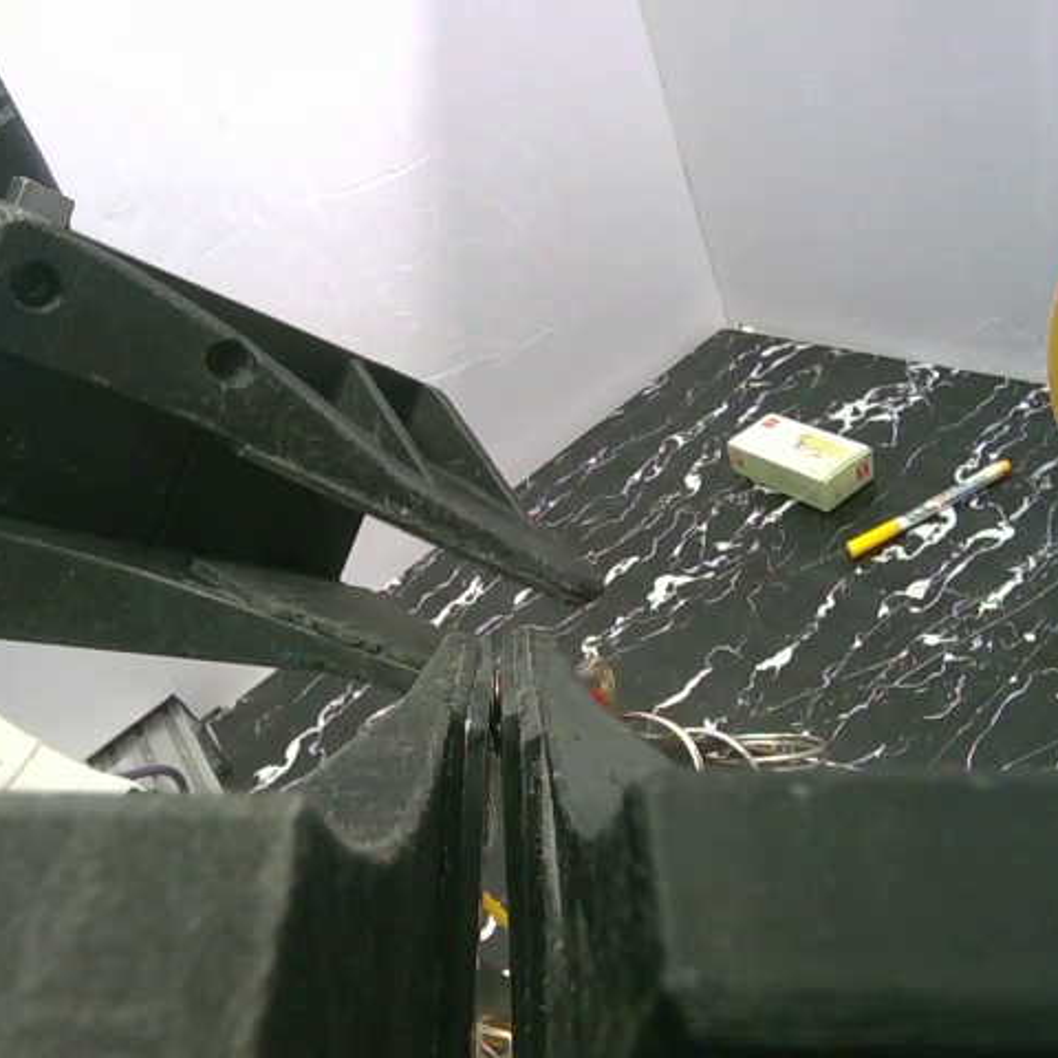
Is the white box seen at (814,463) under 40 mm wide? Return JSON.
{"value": false}

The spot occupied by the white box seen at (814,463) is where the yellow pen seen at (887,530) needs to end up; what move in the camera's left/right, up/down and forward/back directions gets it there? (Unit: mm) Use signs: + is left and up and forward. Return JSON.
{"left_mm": 38, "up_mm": 53, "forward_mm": 49}

